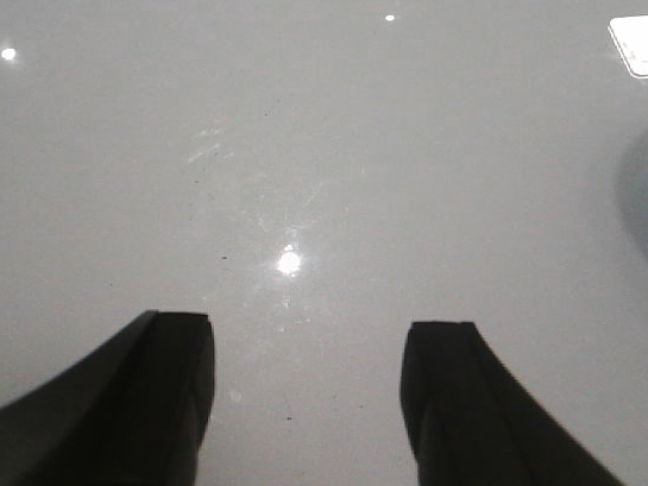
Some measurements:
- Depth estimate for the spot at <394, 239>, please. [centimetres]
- 38.4 centimetres.
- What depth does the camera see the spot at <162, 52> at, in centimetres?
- 49.8 centimetres.
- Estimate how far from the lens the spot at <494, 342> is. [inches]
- 13.5 inches.
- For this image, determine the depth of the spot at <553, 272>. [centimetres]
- 36.6 centimetres.
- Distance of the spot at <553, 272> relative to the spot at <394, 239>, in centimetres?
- 9.9 centimetres.
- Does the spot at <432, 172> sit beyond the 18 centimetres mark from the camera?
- Yes.
